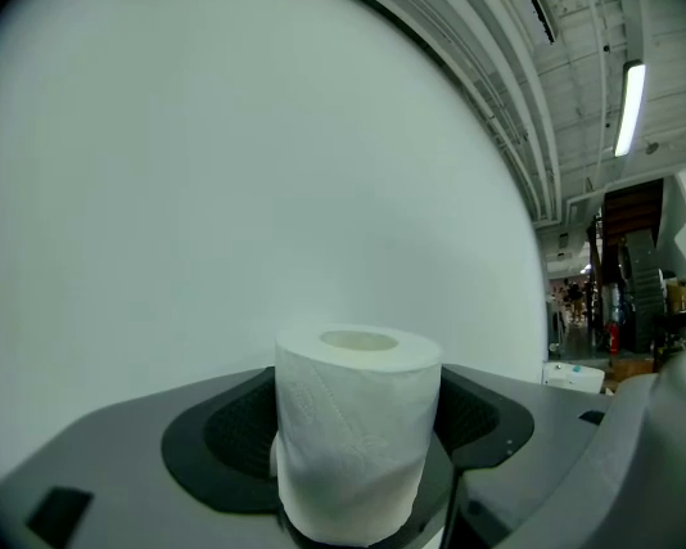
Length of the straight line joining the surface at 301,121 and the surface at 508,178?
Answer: approximately 1.911m
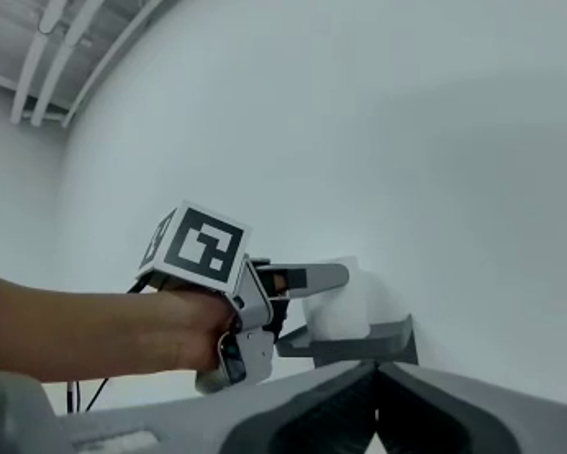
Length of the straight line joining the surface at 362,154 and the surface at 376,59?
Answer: approximately 0.195m
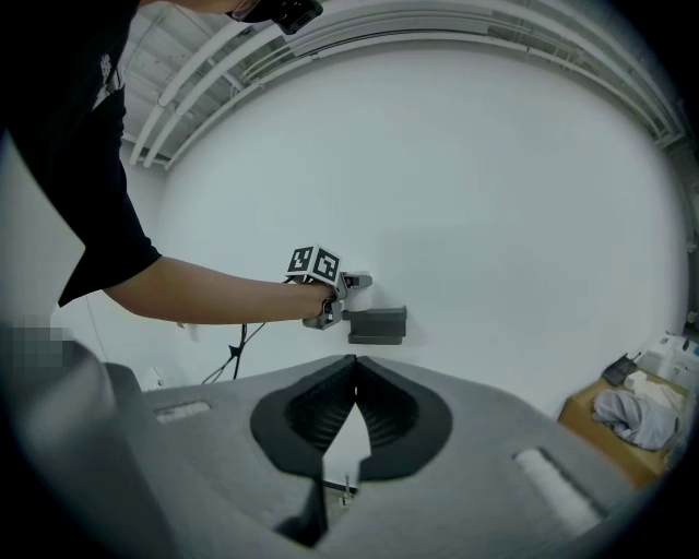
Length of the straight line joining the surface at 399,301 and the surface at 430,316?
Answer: approximately 0.104m
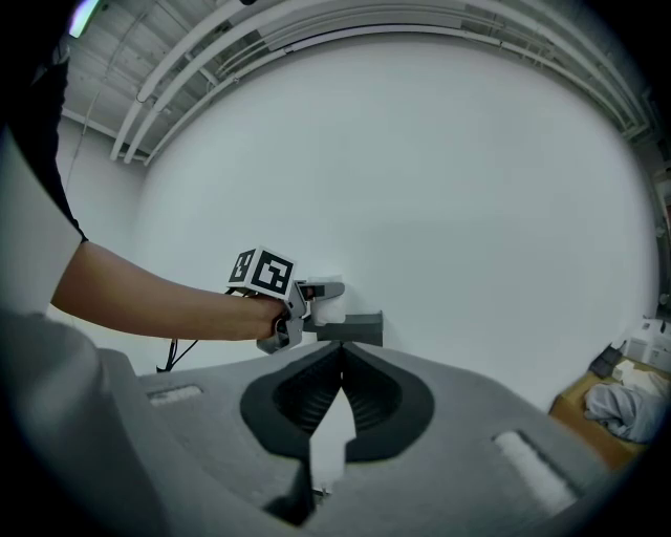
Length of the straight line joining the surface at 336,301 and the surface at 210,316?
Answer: approximately 0.206m
